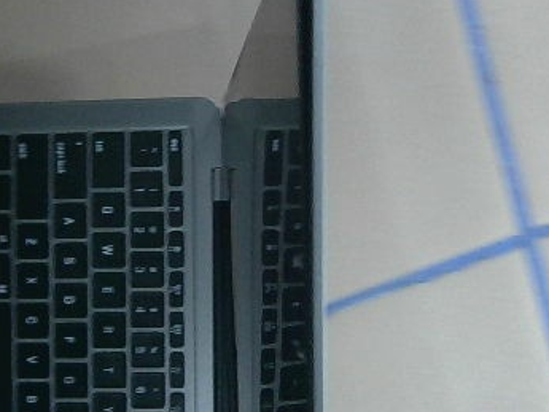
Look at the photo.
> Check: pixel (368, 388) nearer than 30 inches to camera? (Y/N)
Y
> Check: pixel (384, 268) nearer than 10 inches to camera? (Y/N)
N
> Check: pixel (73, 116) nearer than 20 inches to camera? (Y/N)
Y
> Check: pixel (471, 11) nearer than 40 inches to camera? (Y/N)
Y
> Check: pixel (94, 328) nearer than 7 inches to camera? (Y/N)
N
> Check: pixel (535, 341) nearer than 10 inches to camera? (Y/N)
N
